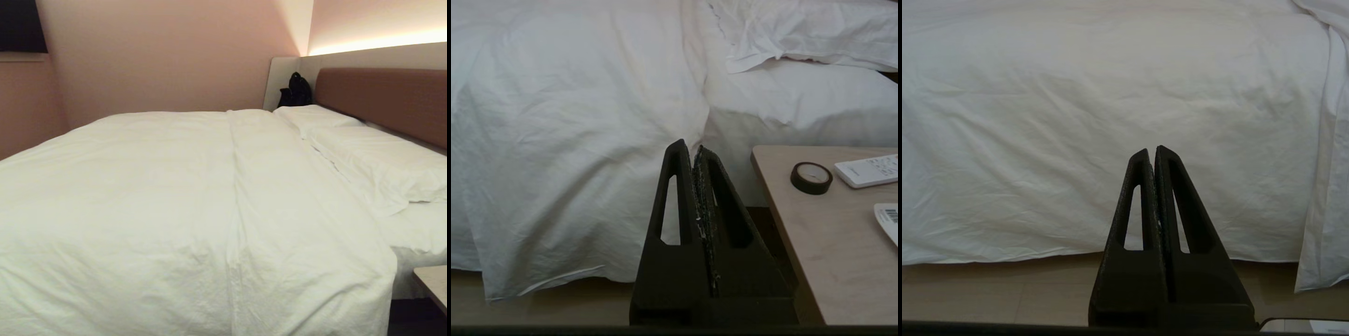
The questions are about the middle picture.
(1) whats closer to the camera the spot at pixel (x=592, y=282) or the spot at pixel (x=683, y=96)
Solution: the spot at pixel (x=683, y=96)
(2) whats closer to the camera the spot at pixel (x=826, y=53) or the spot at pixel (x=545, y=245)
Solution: the spot at pixel (x=545, y=245)
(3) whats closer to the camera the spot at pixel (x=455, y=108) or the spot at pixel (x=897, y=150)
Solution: the spot at pixel (x=455, y=108)
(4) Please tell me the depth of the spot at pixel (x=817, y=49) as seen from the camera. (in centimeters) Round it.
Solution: 61 centimetres
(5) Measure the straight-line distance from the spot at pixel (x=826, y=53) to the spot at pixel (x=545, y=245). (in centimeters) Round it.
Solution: 65 centimetres
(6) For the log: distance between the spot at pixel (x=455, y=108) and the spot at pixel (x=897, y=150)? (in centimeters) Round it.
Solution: 74 centimetres
